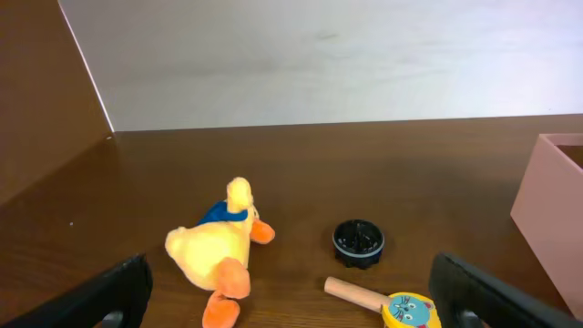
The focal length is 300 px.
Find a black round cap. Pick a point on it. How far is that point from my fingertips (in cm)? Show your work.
Where the fingertips would meet: at (289, 269), depth ≈ 9.5 cm
Black round cap: at (358, 243), depth ≈ 30.2 cm
Ahead = object depth - fingertip depth = 30.2 - 9.5 = 20.7 cm
Right of the fingertips ≈ 6.8 cm
Down from the fingertips ≈ 4.7 cm
Straight-line distance = √(ahead² + right² + down²) = √(20.7² + 6.8² + 4.7²) = 22.3 cm
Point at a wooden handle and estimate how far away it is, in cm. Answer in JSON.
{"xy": [355, 293], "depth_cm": 26.2}
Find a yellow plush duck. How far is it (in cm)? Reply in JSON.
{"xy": [219, 251], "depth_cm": 26.8}
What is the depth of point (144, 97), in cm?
65.9
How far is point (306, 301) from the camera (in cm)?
27.5
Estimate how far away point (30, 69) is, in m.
0.529
